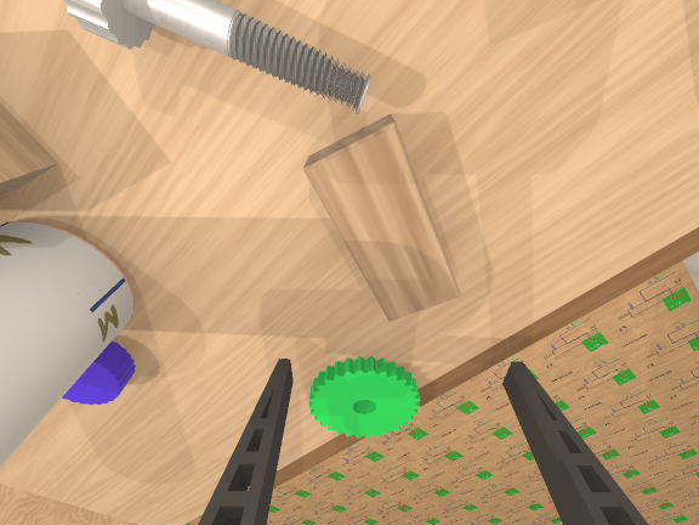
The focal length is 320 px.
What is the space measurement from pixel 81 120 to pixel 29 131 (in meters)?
0.017

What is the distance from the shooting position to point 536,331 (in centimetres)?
14.3

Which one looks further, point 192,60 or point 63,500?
point 63,500

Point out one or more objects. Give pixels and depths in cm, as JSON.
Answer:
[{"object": "cap", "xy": [103, 377], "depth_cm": 14.2}, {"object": "block", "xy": [384, 218], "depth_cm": 9.5}, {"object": "gear", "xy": [364, 384], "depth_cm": 14.8}, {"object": "bolt", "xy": [205, 26], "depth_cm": 7.2}]

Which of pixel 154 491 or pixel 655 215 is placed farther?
pixel 154 491

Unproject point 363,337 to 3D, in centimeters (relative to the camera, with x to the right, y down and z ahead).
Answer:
(0.7, 3.4, 14.3)

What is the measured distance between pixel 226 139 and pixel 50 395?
0.297ft

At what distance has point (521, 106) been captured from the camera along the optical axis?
0.094 metres

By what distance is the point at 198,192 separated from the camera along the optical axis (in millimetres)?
110

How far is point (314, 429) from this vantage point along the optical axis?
0.597 ft

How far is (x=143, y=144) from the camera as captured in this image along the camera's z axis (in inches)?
4.01

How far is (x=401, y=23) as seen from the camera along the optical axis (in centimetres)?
8.4

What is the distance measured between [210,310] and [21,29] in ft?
0.323

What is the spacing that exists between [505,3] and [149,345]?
179 millimetres

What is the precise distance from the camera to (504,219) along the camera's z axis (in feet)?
0.368

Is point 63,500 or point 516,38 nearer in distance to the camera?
point 516,38

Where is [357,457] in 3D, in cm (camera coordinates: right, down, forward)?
(4.6, 106.5, 172.8)

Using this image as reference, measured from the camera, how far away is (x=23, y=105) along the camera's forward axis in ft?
0.318
